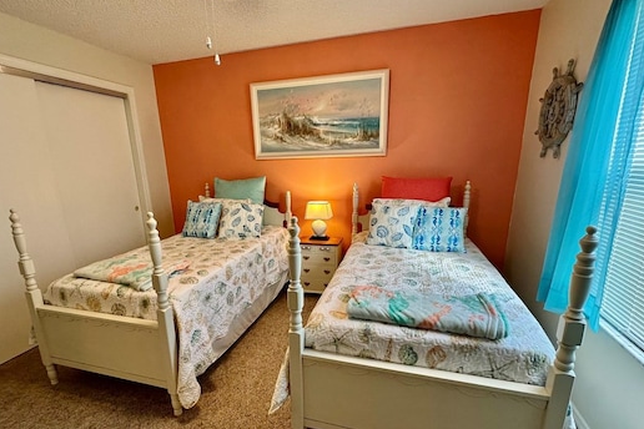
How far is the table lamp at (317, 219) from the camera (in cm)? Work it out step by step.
Edge pixels: (318, 200), (318, 239)
Actual span ≈ 37.6 cm
Span in pixels = 239 - 200 = 39 px
Focal length ≈ 310 px
Distance = focal length * actual span / span in pixels = 310 * 37.6 / 39 = 298.9 cm
